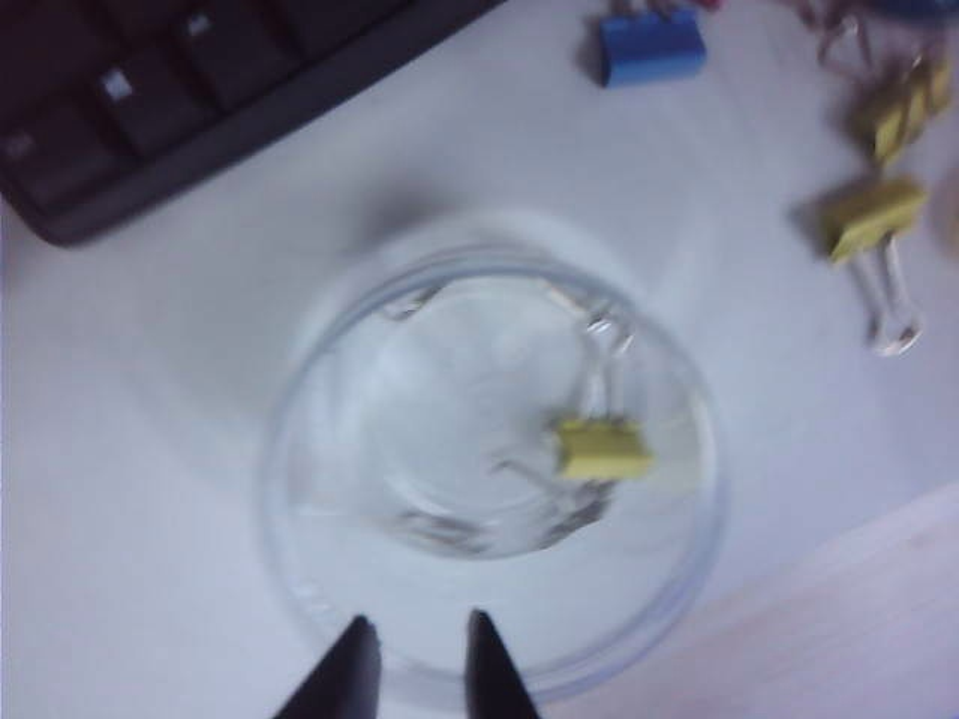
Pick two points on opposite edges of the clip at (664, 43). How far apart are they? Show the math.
True size ≈ 2.6 cm
Opposite edges: (602, 52), (700, 38)
Size in pixels = √((700 − 602)² + (52 − 38)²) = 99 px
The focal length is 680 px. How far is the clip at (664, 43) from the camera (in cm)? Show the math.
Distance from the camera = focal length × true size ÷ size in pixels = 680 × 2.6 ÷ 99 = 17.9 cm
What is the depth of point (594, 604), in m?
0.221
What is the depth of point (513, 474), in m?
0.208
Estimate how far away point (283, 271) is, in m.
0.191
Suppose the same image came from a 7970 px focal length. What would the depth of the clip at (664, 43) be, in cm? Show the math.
Distance from the camera = focal length × true size ÷ size in pixels = 7970 × 2.6 ÷ 99 = 209.3 cm
